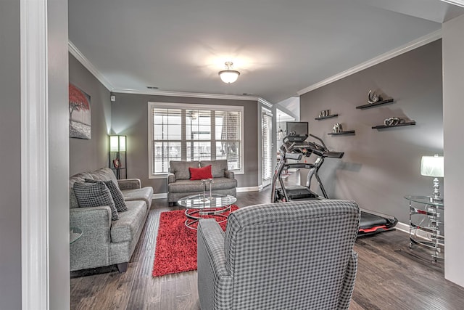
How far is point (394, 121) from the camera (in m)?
3.387
